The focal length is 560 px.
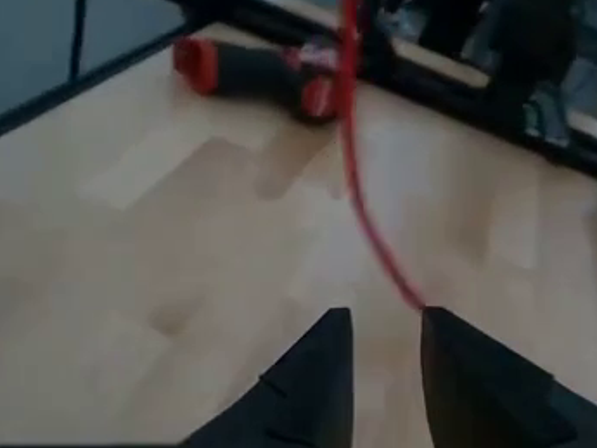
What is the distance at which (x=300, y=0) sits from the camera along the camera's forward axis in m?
0.78

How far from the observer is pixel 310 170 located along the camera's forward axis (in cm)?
49.2

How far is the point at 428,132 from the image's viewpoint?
23.60 inches

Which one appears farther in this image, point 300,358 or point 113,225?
point 113,225

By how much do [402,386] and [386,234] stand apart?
0.471ft

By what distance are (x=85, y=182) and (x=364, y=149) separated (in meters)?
0.26

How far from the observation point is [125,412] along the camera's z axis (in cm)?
28.7

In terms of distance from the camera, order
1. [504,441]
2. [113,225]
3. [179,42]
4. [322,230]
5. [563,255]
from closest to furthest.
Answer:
[504,441]
[113,225]
[322,230]
[563,255]
[179,42]

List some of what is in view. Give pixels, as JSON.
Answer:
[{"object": "wire", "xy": [359, 203]}]

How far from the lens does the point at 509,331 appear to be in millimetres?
397

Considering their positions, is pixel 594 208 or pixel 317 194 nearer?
pixel 317 194

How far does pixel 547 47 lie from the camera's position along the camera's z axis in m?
0.58

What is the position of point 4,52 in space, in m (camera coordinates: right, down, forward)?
(-0.965, -0.564, 1.919)

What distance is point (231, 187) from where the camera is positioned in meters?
0.45

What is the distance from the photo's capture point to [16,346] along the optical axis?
301 mm

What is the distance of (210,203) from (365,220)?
12.5 cm

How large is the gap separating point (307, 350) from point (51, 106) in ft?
1.49

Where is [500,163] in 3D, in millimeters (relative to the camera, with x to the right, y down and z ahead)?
(216, -64, 589)
